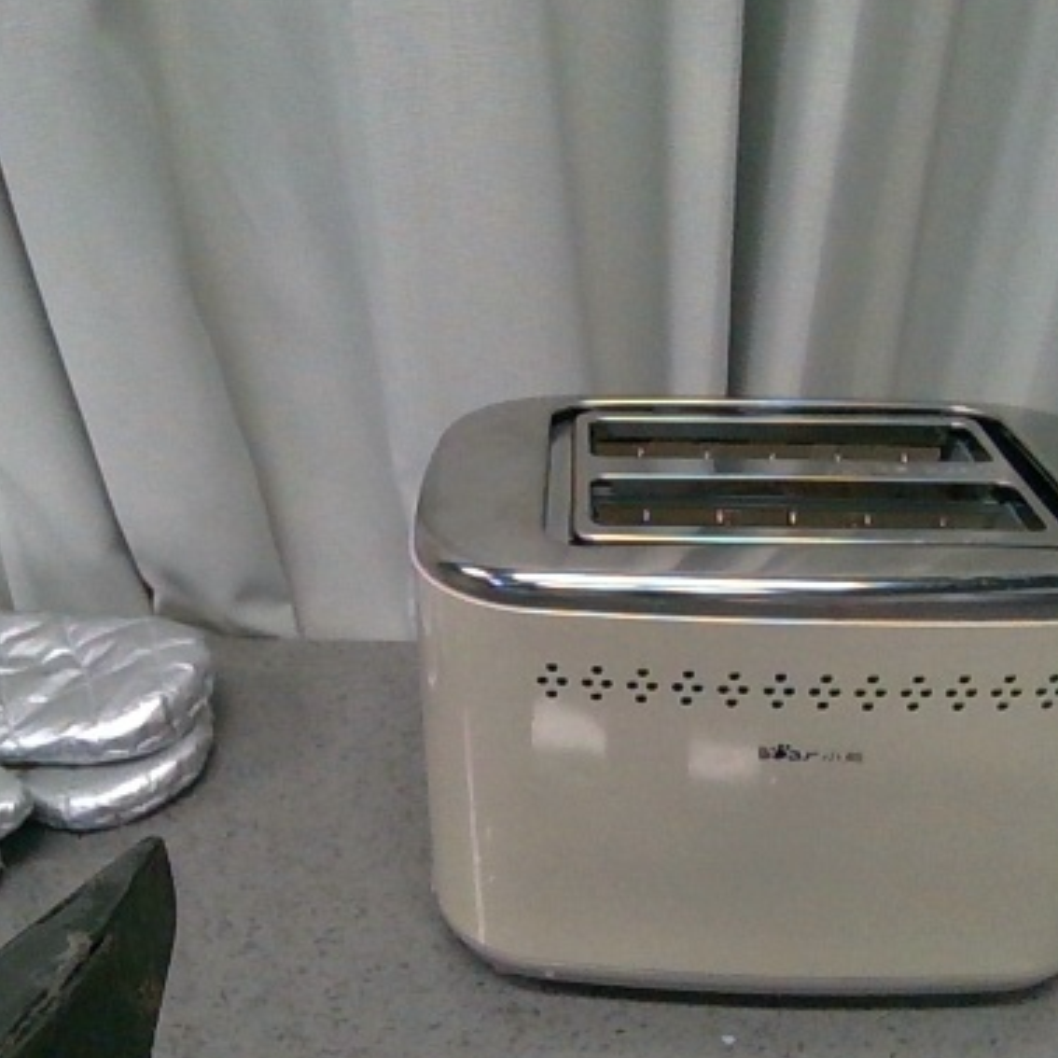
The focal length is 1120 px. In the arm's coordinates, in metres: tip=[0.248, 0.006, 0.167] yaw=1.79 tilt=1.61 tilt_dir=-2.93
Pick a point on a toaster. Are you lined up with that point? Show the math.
Toaster: at (801, 687)
Where the gripper would land if lowered straight down: below the image
Gap right in the image ≈ 0.071 m
Gap up in the image ≈ 0.200 m
Image right, in the arm's axes = (cos(yaw), sin(yaw)) = (cos(1.79), sin(1.79)) = (-0.217, 0.976)
Image up, in the arm's axes = (-sin(yaw), cos(yaw)) = (-0.976, -0.217)
Move = gap right * image right + gap up * image up = 0.071 * (-0.217, 0.976) + 0.200 * (-0.976, -0.217) = (-0.211, 0.026) m
Goal = tip + move = (0.248, 0.006) + (-0.211, 0.026) = (0.037, 0.032) m
Distance to move = sqrt((-0.211)^2 + 0.026^2) = 0.213 m
Lined up (within 0.02 m)? 0.213 >= 0.02, so no
